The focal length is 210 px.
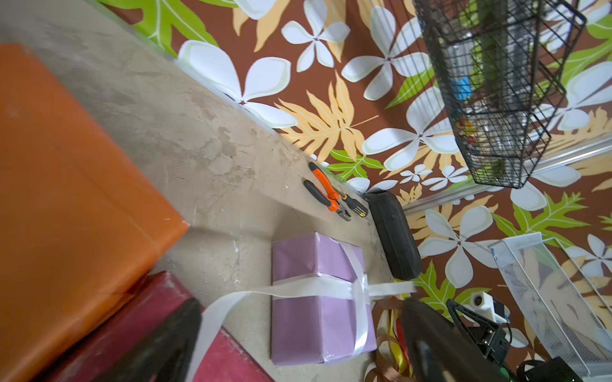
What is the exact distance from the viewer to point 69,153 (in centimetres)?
12.0

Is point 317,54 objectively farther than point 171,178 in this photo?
Yes

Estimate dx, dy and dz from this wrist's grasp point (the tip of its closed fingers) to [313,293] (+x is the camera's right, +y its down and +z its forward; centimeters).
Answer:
(1.0, 6.1, 15.0)

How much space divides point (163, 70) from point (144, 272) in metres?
0.26

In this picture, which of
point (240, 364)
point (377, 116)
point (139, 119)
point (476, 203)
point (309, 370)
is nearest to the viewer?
point (240, 364)

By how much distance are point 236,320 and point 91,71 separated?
0.29m

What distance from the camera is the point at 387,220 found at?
0.65 meters

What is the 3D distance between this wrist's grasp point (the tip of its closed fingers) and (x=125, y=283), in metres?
0.11

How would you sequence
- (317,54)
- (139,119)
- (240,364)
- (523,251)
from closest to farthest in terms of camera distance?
(240,364), (139,119), (317,54), (523,251)

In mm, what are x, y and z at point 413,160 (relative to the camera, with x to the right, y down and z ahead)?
(309, -75, 605)

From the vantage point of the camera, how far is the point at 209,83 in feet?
1.16

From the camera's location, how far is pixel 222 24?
0.30m

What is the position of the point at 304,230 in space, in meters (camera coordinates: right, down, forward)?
(0.000, 0.070, 0.391)

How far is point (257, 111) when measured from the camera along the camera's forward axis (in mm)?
425

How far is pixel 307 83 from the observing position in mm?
384

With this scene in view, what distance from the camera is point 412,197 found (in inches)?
31.61

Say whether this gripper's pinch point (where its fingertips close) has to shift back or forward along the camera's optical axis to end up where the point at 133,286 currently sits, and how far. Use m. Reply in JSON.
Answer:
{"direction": "forward", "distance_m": 0.037}

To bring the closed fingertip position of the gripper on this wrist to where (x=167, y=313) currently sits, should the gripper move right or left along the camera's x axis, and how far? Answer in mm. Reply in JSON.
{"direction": "left", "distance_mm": 84}

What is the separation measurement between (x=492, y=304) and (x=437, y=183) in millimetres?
403

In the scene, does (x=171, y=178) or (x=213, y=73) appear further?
(x=213, y=73)

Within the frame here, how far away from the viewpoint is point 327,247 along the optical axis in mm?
282

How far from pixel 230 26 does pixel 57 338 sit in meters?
0.35

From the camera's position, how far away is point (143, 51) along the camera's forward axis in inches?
10.53

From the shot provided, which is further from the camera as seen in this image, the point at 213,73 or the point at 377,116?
the point at 377,116

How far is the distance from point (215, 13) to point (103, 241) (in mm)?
301

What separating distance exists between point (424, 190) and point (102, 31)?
2.811ft

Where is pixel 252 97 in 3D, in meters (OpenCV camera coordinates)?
(-0.097, -0.159, 0.398)
